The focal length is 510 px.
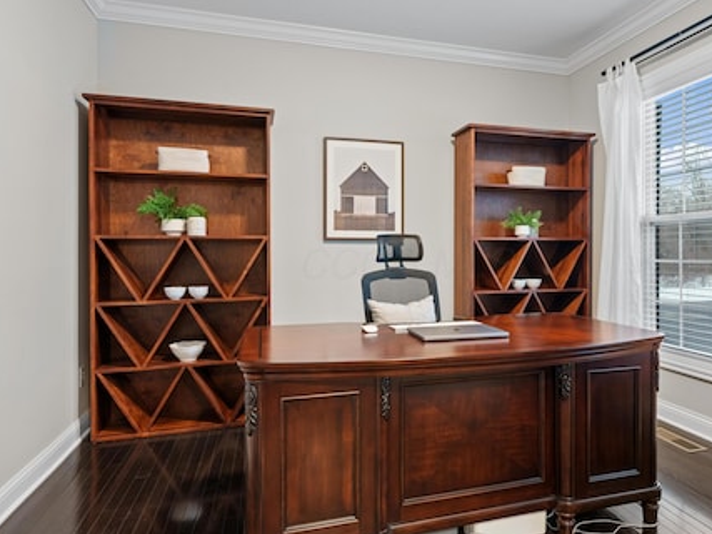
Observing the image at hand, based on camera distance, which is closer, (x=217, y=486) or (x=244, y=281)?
(x=217, y=486)

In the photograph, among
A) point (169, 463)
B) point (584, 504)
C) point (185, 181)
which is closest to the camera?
point (584, 504)

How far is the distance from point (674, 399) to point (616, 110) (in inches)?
83.7

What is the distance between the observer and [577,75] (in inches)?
171

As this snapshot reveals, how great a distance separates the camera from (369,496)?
1.84 m

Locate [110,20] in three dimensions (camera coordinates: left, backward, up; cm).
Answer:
(167, -372, 170)

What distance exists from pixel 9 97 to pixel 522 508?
114 inches

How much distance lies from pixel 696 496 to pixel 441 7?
10.9ft

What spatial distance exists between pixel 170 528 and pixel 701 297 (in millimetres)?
3284

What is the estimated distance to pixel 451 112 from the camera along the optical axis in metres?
4.22

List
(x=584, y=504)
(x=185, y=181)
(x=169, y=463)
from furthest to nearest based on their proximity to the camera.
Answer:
(x=185, y=181) → (x=169, y=463) → (x=584, y=504)

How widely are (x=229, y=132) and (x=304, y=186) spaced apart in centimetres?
65

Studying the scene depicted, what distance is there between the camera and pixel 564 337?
214cm

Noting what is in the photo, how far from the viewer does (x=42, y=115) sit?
289 cm

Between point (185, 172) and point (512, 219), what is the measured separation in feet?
8.05

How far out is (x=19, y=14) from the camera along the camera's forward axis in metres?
2.60

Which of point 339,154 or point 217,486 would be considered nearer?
point 217,486

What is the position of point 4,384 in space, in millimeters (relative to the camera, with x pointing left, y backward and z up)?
(1556, -2468, -524)

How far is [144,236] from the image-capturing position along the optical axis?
3.43 m

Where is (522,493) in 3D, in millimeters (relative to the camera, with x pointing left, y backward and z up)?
(-678, -2012, -912)

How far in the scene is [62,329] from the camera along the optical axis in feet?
10.4

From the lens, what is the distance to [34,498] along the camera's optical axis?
2614 mm

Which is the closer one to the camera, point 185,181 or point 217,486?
point 217,486
